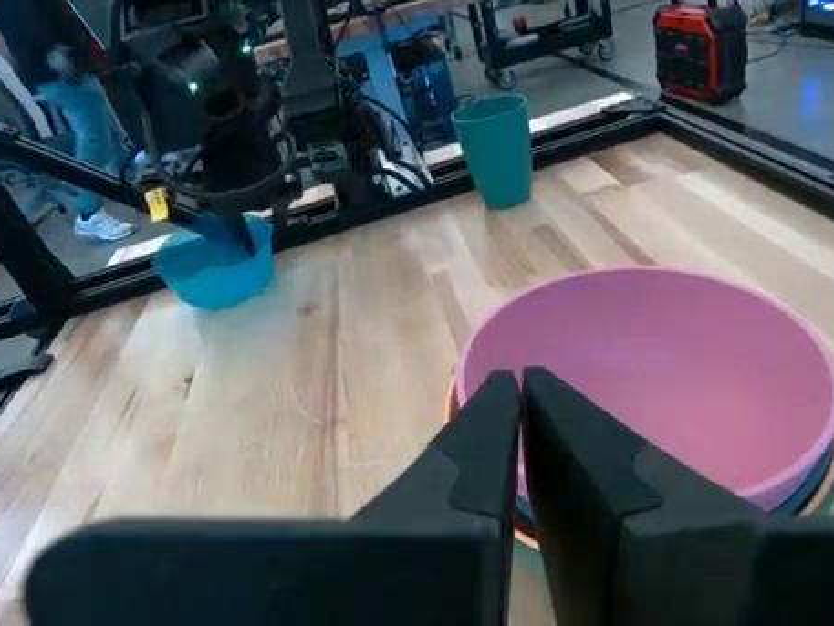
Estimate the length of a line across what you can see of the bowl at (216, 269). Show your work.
Actual size ≈ 10.9 cm
Edges: (156, 262), (274, 262)
Size in pixels = 274 − 156 = 118 px
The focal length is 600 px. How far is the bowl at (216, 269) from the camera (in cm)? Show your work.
Distance = focal length × actual size / size in pixels = 600 × 10.9 / 118 = 55.4 cm
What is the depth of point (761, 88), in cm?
287.6
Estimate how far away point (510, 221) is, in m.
0.603
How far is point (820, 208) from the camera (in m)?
0.488
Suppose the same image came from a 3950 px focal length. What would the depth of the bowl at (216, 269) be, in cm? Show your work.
Distance = focal length × actual size / size in pixels = 3950 × 10.9 / 118 = 364.9 cm
